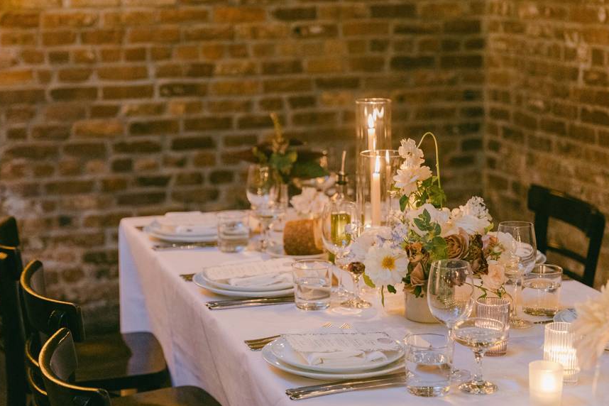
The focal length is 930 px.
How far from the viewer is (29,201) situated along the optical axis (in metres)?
4.11

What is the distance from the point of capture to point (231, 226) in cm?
288

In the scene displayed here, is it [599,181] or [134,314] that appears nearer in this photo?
[134,314]

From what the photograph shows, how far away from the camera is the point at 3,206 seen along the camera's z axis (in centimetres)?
408

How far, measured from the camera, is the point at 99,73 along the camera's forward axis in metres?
4.10

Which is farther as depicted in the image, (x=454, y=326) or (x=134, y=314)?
(x=134, y=314)

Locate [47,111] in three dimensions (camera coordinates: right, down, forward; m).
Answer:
(-1.12, -0.40, 4.07)

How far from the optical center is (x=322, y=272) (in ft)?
7.39

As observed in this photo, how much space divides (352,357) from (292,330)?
1.04ft

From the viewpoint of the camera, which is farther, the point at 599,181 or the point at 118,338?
the point at 599,181

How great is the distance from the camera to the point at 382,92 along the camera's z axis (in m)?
4.46

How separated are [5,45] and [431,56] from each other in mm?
1948

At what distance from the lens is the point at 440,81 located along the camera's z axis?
4.53m

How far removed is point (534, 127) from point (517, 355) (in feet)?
7.98

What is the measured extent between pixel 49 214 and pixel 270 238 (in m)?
1.63

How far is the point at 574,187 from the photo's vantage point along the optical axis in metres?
3.94

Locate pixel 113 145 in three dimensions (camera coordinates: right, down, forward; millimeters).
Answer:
(-856, -259, 4183)

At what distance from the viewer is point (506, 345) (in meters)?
1.91

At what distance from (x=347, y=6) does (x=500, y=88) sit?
83 cm

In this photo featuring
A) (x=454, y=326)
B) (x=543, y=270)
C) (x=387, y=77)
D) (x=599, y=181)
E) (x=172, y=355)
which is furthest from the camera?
(x=387, y=77)

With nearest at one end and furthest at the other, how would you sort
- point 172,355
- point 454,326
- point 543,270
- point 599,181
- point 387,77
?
point 454,326 → point 543,270 → point 172,355 → point 599,181 → point 387,77

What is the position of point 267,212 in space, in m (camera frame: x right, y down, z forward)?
(-0.12, 0.03, 2.90)

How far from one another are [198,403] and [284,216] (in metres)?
0.73
